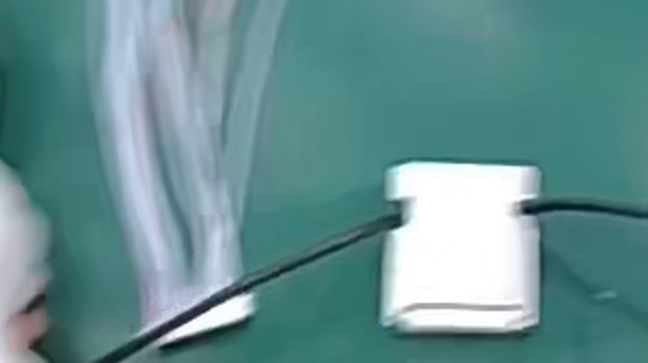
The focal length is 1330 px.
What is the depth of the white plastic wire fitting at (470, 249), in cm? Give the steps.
Edge pixels: (460, 163), (460, 335)
True size ~ 7.7 cm
Apparent size = 335 - 163 = 172 px
Depth = focal length * true size / apparent size = 1330 * 7.7 / 172 = 59.5 cm
